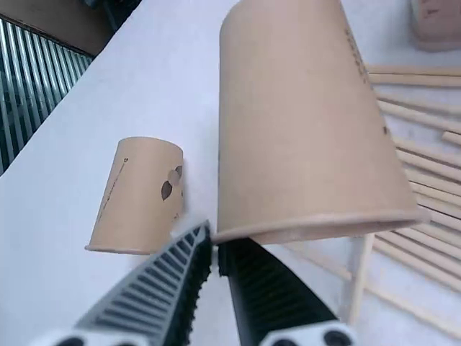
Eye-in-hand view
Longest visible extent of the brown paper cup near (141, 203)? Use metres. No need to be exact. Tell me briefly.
The real-world length of the brown paper cup near (141, 203) comes to approximately 0.08 metres.
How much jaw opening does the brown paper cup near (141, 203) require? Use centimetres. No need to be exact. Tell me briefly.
Width-wise, the brown paper cup near (141, 203) comes in at 6 centimetres.
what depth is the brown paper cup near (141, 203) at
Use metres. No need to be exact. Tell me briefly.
The brown paper cup near (141, 203) is at a depth of 0.23 metres.
